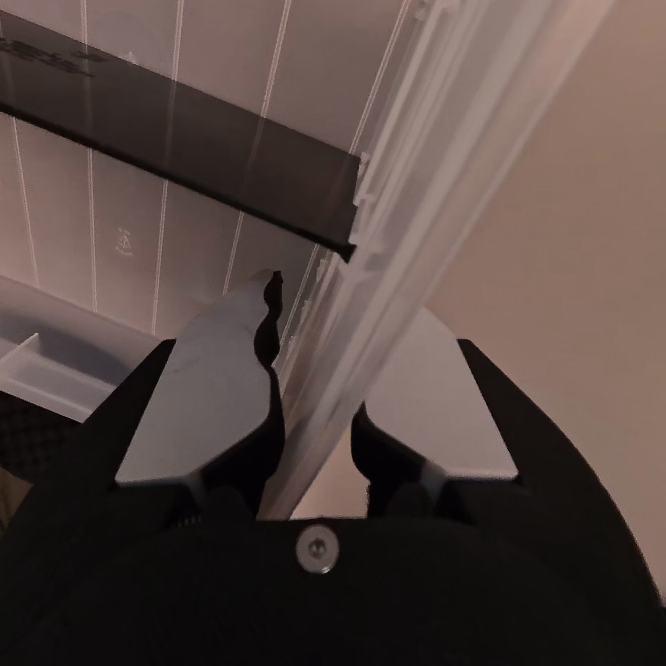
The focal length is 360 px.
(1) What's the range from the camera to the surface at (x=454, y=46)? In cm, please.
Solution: 5.8
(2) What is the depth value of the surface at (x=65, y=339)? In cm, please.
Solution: 19.3
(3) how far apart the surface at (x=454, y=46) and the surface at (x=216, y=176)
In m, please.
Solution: 0.054
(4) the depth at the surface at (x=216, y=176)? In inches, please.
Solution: 3.1
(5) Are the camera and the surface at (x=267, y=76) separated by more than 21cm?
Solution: No.
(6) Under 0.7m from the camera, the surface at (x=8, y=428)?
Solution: Yes.
